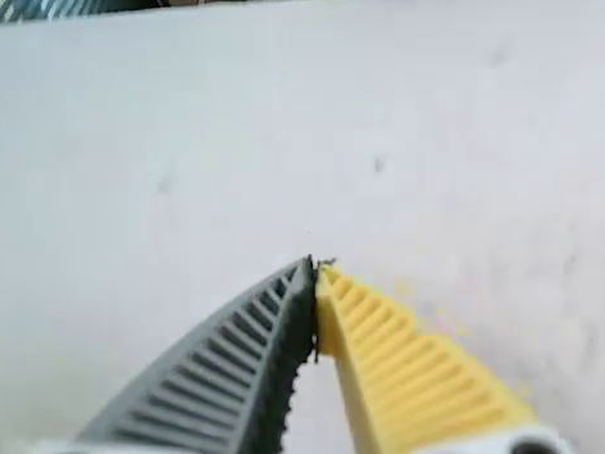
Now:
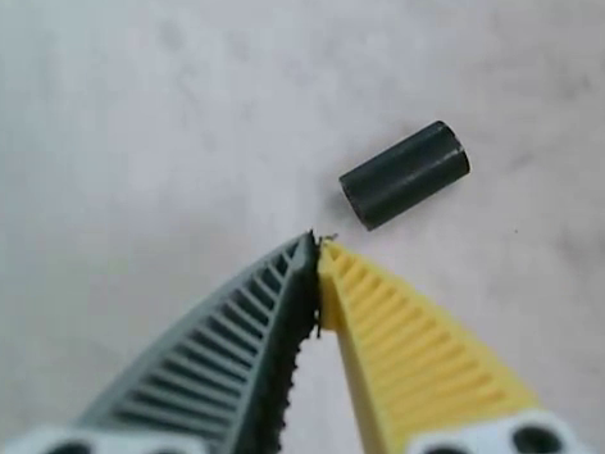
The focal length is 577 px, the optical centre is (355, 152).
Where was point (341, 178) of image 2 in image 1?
hidden
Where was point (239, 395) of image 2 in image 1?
on the gripper
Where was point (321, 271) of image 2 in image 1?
on the gripper
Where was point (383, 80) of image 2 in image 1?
hidden
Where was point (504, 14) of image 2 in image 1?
[473, 307]
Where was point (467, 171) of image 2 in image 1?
hidden
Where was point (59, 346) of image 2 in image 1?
out of view
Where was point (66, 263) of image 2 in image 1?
out of view
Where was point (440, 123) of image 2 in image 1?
hidden
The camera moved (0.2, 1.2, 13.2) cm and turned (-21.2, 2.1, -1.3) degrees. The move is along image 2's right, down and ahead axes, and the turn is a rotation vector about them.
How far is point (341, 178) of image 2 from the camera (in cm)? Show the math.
In image 1: hidden, so can't triangulate
Depth by eye ≈ 17.4 cm
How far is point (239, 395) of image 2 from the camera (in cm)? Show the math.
In image 1: it moves with the camera, so can't triangulate
Depth by eye ≈ 8.4 cm
